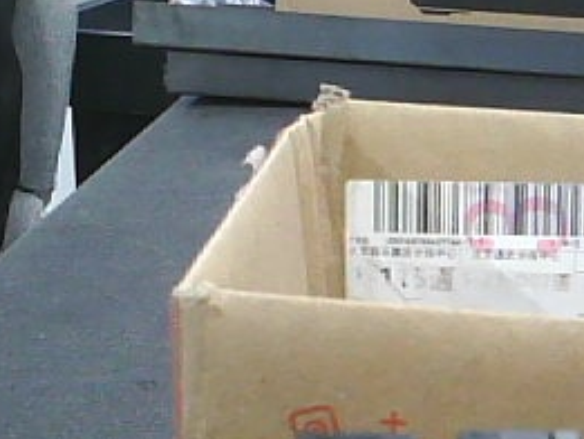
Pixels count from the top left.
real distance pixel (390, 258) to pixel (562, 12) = 68 centimetres.
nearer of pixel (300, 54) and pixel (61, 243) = Pixel (61, 243).
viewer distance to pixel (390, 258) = 35 centimetres.
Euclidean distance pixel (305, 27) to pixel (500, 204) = 64 centimetres.
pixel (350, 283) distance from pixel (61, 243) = 35 centimetres.
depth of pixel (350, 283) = 36 centimetres.
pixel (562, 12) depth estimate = 96 centimetres.
